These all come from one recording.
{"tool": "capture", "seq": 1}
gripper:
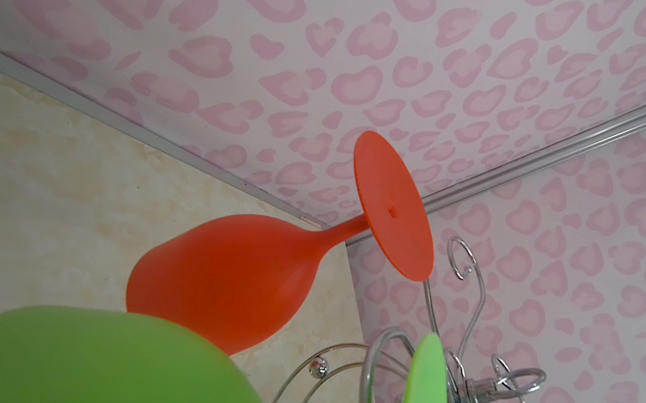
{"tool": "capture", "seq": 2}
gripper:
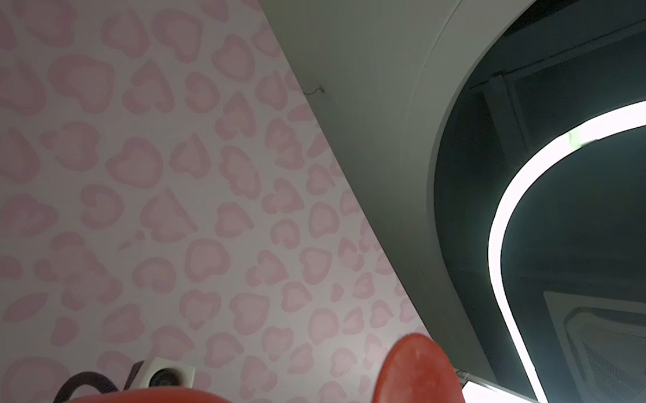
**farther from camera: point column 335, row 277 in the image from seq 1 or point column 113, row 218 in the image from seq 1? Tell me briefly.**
My answer is point column 335, row 277 in the image from seq 1.

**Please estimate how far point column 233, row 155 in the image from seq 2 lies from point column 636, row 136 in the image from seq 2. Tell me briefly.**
Around 1.761 m, point to point.

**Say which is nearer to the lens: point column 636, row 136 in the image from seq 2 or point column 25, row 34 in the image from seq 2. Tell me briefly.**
Should be point column 25, row 34 in the image from seq 2.

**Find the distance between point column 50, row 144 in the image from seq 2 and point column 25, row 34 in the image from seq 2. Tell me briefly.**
They're about 0.131 m apart.

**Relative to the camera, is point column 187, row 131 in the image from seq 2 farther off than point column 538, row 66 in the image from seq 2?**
no

